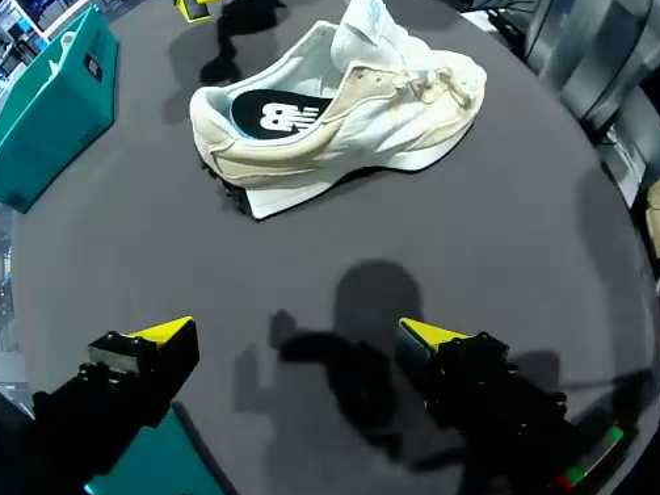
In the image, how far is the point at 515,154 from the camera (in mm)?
247

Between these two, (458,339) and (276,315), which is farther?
(276,315)

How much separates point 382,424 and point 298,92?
291mm

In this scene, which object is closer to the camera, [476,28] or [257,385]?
[257,385]

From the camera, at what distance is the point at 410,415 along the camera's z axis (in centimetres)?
20.0

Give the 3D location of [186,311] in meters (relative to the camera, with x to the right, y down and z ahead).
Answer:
(-0.133, 0.063, 0.232)

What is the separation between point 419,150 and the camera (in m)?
0.229

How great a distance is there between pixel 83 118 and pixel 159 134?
0.506ft

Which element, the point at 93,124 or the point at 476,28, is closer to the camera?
the point at 93,124

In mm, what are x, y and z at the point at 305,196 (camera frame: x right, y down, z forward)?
(-22, -45, 241)

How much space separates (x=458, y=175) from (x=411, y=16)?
0.977ft

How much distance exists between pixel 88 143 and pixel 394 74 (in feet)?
1.488

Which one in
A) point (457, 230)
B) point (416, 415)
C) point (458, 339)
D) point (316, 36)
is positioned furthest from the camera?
point (457, 230)

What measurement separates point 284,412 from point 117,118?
1.515 ft

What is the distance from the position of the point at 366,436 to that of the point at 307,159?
0.231 m

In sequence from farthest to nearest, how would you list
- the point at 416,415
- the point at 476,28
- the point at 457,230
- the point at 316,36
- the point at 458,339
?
the point at 476,28 > the point at 457,230 > the point at 416,415 > the point at 316,36 > the point at 458,339

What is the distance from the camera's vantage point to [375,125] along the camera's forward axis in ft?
0.609

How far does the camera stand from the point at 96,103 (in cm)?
26.0

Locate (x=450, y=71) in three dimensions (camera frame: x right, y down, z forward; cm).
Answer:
(11.0, -15.1, 19.2)

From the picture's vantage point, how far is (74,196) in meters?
0.278

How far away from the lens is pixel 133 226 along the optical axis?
0.845 ft

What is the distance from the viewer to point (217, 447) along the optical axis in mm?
199

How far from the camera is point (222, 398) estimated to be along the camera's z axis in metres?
0.212
